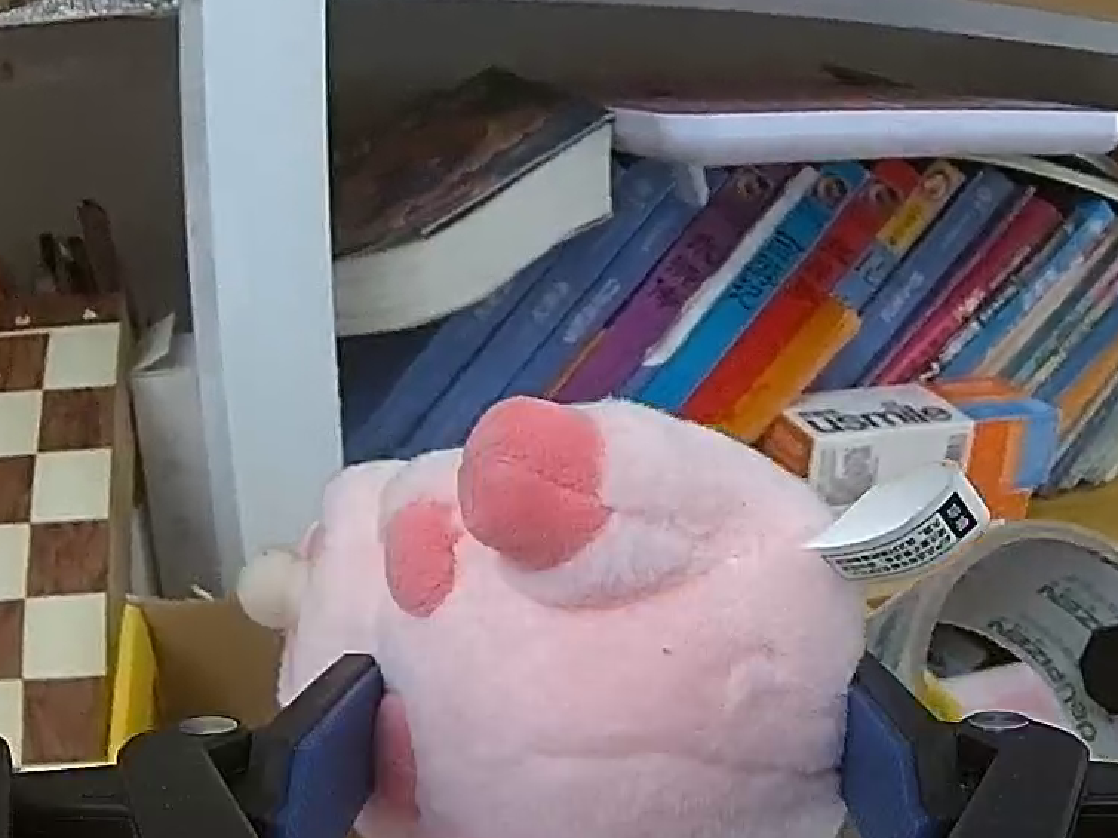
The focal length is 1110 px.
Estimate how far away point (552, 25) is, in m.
0.62
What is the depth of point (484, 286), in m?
0.42
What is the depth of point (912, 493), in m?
0.13
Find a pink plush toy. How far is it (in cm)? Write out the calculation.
Position in the image: (593, 608)
Edge pixels: (378, 763), (853, 590)
Apparent size = sqrt((853 - 378)^2 + (763 - 590)^2) = 506 px
Actual size: about 6.2 cm
Distance from the camera = focal length * actual size / apparent size = 1110 * 6.2 / 506 = 13.6 cm
